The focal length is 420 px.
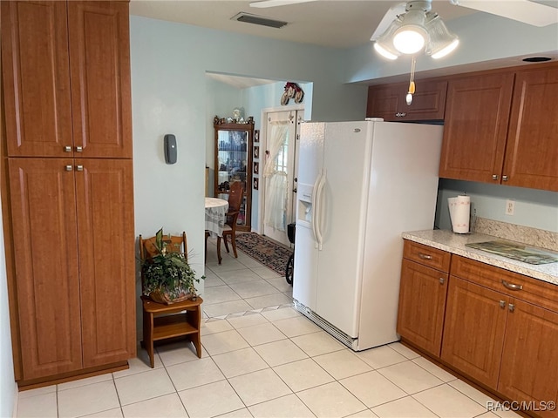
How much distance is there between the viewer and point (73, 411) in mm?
2318

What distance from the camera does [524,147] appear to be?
2.63 metres

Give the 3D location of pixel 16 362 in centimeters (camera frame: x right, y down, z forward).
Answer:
(-153, 90, 242)

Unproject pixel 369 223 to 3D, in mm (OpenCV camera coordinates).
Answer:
(641, 102, 2951)

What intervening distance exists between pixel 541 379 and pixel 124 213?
255 centimetres

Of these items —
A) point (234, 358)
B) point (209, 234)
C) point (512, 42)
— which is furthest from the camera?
point (209, 234)

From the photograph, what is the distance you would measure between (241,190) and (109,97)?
308cm

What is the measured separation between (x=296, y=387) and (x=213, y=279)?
2.10m

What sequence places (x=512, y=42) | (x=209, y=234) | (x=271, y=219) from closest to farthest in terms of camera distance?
1. (x=512, y=42)
2. (x=209, y=234)
3. (x=271, y=219)

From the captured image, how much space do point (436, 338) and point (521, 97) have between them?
1.69m

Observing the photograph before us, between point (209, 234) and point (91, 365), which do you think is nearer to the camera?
point (91, 365)

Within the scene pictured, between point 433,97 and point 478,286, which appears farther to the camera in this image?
point 433,97

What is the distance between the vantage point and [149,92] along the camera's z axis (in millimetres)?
2932

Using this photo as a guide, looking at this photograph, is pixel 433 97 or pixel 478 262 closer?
pixel 478 262

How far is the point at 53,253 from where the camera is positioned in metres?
2.41

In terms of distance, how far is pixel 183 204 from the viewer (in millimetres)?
3174

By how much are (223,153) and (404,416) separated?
5246 millimetres

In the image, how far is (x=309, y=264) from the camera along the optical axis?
3.51m

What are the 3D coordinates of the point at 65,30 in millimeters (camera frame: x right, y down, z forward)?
(-1166, -975, 2273)

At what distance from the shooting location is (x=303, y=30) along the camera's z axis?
306 cm

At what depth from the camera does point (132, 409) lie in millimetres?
2355

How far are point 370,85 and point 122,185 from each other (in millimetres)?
2458

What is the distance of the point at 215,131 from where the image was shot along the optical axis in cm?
676
